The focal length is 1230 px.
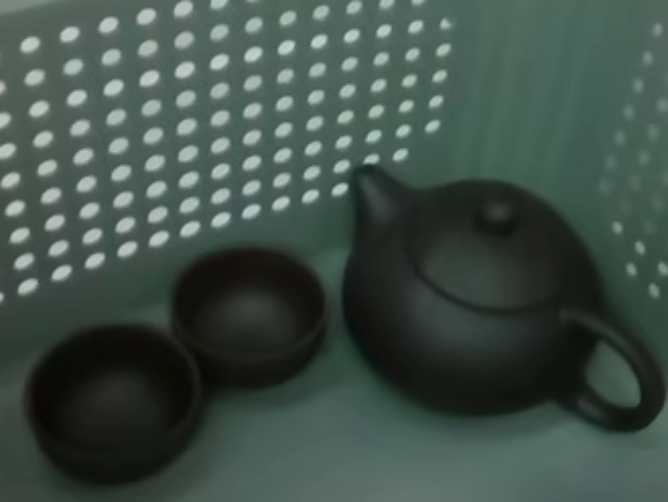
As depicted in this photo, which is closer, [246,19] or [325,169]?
[246,19]

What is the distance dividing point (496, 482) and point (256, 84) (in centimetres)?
13.7

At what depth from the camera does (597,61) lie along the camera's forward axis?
376mm

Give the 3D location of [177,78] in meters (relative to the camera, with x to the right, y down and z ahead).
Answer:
(-0.043, -0.048, 0.342)

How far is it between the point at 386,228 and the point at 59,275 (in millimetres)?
98

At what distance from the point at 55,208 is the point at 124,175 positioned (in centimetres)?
2.1

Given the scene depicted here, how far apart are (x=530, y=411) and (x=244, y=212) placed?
11.0cm

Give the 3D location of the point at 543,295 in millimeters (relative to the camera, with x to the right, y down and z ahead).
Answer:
(62, 13, 363)

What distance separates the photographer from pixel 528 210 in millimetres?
378

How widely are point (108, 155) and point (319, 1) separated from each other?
73 mm

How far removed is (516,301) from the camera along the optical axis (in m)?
0.361

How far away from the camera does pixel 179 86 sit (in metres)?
0.344

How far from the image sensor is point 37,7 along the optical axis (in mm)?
305

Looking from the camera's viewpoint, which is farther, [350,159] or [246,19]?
[350,159]

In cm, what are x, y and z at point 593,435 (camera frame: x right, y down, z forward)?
(8.0, 5.7, 38.0)

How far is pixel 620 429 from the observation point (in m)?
0.374

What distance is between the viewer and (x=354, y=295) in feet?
1.264

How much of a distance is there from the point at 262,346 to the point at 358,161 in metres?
0.067

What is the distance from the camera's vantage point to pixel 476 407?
37.0 centimetres

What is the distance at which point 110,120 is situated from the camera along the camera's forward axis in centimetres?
34.1
